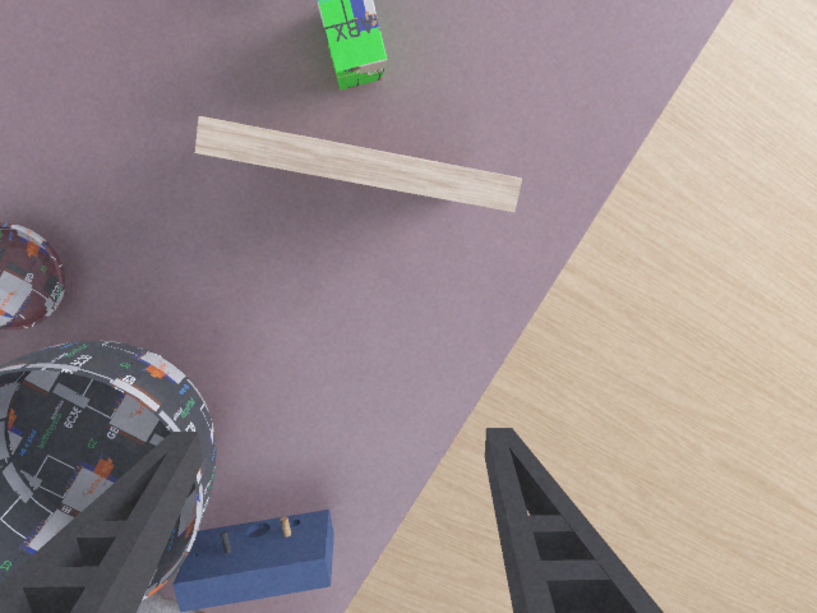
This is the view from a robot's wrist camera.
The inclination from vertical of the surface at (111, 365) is 2°.
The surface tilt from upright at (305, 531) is 1°.
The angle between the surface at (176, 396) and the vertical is 4°.
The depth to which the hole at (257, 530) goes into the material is 7 mm.
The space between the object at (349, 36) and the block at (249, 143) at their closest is 47 mm.
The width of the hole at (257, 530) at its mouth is 24 mm.
